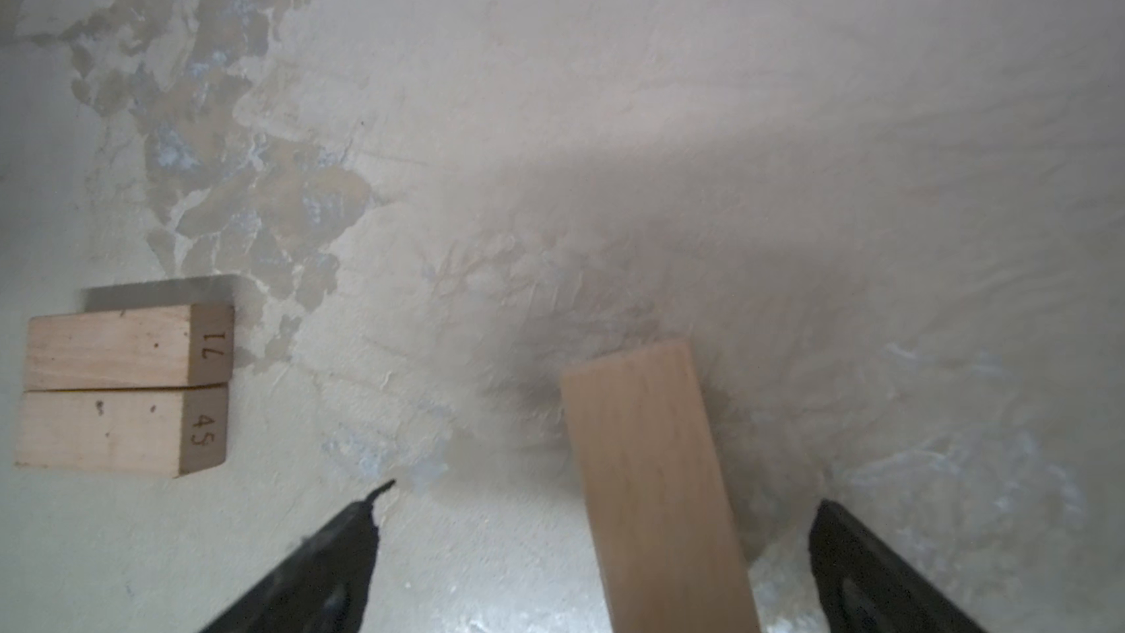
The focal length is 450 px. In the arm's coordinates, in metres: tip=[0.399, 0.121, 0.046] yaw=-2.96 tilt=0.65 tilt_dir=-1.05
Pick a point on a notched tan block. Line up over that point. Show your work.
Notched tan block: at (136, 348)
Spot straight below the gripper: (591, 531)
Offset right in the image ≈ -0.157 m
Offset up in the image ≈ 0.037 m
Image right, in the arm's axes = (cos(yaw), sin(yaw)) = (cos(-2.96), sin(-2.96)) = (-0.984, -0.181)
Image up, in the arm's axes = (-sin(yaw), cos(yaw)) = (0.181, -0.984)
Move = offset right × image right + offset up × image up = -0.157 × (-0.984, -0.181) + 0.037 × (0.181, -0.984) = (0.161, -0.008) m
Goal = tip + move = (0.399, 0.121) + (0.161, -0.008) = (0.560, 0.113) m
Length of the move = √(0.161² + (-0.008)²) = 0.161 m
Lined up before the move (within 0.02 m)? 0.161 ≥ 0.02, so no
